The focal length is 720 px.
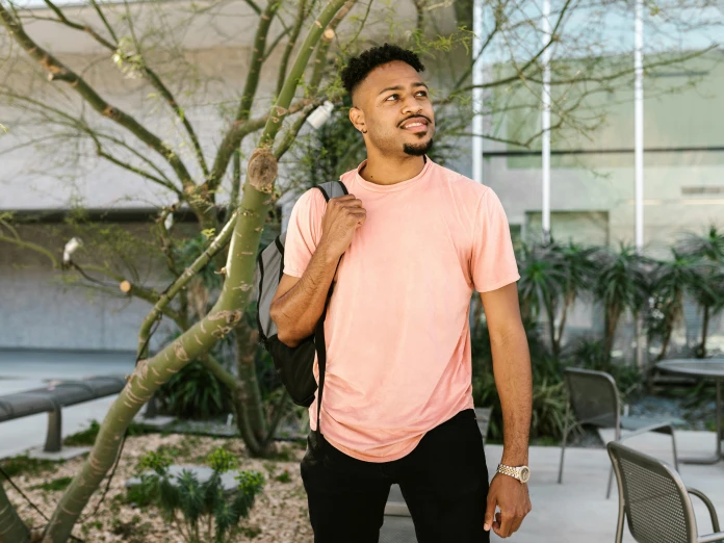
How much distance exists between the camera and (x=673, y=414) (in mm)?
7008

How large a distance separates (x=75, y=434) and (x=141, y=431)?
563mm

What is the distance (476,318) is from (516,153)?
2.54 metres

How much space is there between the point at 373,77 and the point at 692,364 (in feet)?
14.3

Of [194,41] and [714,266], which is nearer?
[714,266]

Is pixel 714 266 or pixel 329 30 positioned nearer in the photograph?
pixel 329 30

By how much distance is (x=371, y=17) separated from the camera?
3472 millimetres

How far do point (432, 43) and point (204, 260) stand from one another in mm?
1284

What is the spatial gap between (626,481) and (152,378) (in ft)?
6.16

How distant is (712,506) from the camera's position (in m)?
2.35

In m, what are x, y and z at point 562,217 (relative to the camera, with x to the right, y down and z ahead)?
(2.48, -0.66, 8.80)

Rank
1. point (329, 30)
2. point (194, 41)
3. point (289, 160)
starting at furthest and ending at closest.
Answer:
point (194, 41)
point (289, 160)
point (329, 30)

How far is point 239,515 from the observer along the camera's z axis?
311 centimetres

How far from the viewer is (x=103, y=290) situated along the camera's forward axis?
17.1ft

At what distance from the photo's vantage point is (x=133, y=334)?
14.6 metres

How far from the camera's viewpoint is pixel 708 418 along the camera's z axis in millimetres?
6967

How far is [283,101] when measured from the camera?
7.67ft

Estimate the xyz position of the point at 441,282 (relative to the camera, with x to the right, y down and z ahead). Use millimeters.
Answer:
(171, 23, 1531)

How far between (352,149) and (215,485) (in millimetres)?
2082

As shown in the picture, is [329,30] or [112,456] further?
[112,456]

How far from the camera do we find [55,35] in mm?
9609

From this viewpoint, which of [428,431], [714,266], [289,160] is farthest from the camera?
[714,266]

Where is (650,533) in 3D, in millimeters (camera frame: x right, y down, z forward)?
(909, 824, 2237)
